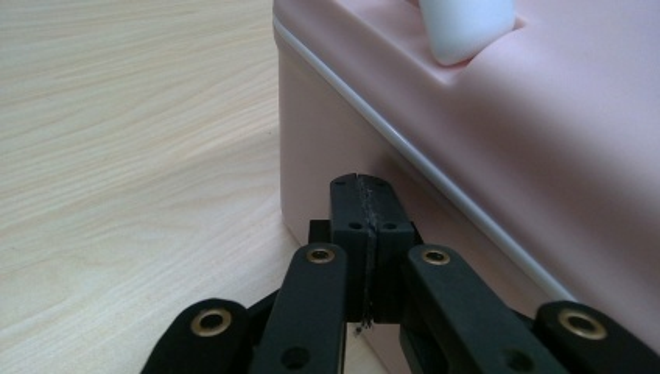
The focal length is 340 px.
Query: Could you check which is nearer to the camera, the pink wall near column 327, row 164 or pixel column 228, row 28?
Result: In the comparison between the pink wall near column 327, row 164 and pixel column 228, row 28, the closer to the camera is the pink wall near column 327, row 164.
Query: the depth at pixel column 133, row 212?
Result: The distance from the camera to pixel column 133, row 212 comes out to 20.5 centimetres.
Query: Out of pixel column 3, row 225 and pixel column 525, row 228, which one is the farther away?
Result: Between pixel column 3, row 225 and pixel column 525, row 228, the more distant from the lens is pixel column 3, row 225.
